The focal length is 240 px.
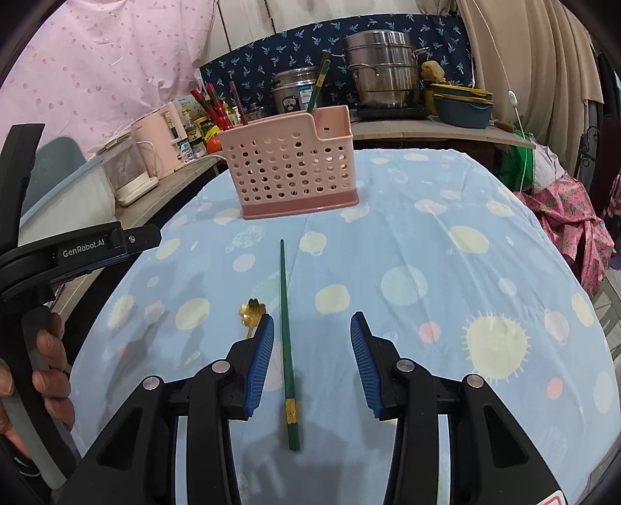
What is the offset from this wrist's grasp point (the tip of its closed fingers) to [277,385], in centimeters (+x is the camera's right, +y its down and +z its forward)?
(-2.8, 6.0, 3.9)

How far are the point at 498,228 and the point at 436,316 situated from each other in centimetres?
17.8

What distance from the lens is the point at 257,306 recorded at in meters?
0.224

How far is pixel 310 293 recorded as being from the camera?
23.4cm

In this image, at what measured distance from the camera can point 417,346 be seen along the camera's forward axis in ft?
0.556

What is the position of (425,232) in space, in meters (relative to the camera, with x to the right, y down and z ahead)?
(0.135, -0.034, 0.264)

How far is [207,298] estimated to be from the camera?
255 millimetres

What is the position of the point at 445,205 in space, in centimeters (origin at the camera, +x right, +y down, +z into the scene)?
(19.3, -8.1, 30.4)

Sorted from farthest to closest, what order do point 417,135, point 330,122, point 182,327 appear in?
point 417,135 → point 330,122 → point 182,327

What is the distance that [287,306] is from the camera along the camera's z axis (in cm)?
22.7

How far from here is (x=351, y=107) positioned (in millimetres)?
1074

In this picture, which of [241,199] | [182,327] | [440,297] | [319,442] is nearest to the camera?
[319,442]

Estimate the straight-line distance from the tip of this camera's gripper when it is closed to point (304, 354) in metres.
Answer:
0.070

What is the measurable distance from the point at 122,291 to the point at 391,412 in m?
0.405

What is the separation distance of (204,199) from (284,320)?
14.92 inches

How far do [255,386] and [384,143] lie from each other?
0.711 m

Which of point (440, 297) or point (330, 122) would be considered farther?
point (330, 122)

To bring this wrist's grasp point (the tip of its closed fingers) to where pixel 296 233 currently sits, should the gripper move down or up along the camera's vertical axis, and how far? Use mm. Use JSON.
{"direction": "up", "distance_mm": 73}

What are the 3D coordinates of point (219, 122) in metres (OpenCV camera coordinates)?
(-0.126, -0.187, 0.271)

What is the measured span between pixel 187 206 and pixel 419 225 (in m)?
0.459

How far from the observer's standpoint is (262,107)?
1.017 meters

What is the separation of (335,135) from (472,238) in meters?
0.244

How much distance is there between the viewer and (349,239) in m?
0.282

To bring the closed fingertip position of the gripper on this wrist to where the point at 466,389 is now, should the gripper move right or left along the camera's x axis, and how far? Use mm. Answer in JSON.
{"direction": "right", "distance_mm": 51}

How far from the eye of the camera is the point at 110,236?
9.6 centimetres

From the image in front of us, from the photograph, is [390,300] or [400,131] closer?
[390,300]

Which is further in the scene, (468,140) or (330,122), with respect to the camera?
(468,140)
